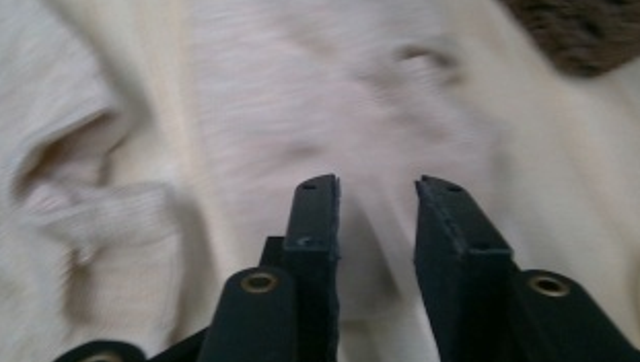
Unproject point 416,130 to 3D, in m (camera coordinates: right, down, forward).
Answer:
(0.027, -0.014, 0.125)

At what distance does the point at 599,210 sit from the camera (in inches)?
5.00

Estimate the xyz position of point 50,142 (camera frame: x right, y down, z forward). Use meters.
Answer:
(-0.070, -0.010, 0.117)

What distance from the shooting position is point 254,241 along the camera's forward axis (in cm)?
11.9

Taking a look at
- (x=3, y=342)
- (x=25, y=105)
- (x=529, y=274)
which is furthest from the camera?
(x=25, y=105)

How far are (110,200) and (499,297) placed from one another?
9.7cm

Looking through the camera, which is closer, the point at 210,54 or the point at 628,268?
the point at 628,268

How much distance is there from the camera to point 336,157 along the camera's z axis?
0.119 m

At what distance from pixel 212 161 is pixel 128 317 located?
4.6cm

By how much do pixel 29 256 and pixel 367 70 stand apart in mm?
104

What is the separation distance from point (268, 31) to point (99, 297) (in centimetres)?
9.2

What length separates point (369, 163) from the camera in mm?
112

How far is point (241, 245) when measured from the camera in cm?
11.9

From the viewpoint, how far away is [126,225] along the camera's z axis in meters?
0.117

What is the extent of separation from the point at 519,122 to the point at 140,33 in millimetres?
123

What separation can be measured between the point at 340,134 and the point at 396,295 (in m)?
0.047

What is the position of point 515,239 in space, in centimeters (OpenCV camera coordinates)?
(5.4, 1.6, 12.3)

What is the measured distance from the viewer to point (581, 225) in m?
0.125

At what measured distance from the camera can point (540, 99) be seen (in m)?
0.140

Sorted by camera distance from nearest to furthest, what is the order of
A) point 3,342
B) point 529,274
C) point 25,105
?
point 529,274 < point 3,342 < point 25,105

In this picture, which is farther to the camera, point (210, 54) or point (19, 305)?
point (210, 54)

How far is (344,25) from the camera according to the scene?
0.467ft

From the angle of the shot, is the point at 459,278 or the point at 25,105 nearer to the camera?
the point at 459,278
